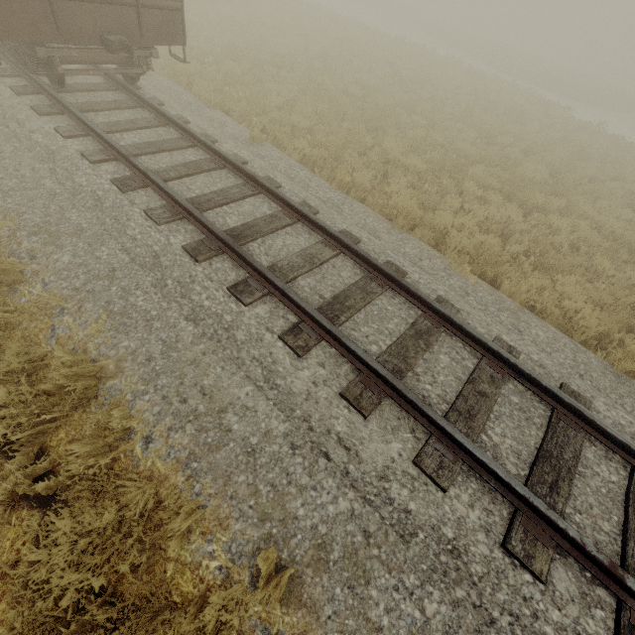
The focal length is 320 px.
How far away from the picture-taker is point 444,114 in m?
13.2

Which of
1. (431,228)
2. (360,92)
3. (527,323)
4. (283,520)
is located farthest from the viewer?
(360,92)

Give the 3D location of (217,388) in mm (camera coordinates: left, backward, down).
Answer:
(1078, -3434, 767)

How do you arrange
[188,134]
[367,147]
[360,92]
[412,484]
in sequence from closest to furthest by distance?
[412,484] < [188,134] < [367,147] < [360,92]

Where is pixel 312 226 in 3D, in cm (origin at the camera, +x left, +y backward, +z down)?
(9, -536, -153)

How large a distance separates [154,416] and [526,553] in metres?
3.69

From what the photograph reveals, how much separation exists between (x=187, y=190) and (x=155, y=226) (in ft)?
3.69

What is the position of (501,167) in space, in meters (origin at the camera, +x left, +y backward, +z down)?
(-6.27, -10.81, -5.12)

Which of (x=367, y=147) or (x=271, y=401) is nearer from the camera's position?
(x=271, y=401)

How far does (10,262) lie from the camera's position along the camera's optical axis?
4.05 metres

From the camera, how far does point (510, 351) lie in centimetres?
445

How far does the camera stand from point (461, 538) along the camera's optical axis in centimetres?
287

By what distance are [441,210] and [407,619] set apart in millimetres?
7361

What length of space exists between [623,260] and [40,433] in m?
12.4

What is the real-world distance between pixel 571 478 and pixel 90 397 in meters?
5.15

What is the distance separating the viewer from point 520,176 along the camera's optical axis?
10.5 metres

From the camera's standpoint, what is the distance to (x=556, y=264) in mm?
6945

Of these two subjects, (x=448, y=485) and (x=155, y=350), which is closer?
(x=448, y=485)

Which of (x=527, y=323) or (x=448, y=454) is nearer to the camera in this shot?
(x=448, y=454)

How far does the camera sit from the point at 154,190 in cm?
512

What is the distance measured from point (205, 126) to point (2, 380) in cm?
640

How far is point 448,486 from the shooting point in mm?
3066

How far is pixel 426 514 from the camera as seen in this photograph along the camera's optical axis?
294 centimetres
